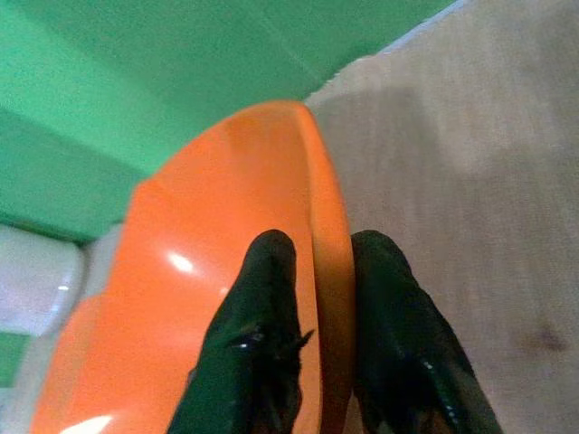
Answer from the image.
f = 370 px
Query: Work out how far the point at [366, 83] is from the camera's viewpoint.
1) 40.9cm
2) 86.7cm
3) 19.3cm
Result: 3)
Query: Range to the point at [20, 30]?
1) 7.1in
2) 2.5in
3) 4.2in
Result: 1)
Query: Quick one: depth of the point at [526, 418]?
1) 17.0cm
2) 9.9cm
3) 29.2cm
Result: 2)
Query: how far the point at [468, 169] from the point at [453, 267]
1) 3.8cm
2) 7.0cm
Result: 1)
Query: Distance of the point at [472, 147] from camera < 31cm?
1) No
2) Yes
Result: 2)
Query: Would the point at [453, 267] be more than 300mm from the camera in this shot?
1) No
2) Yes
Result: 1)
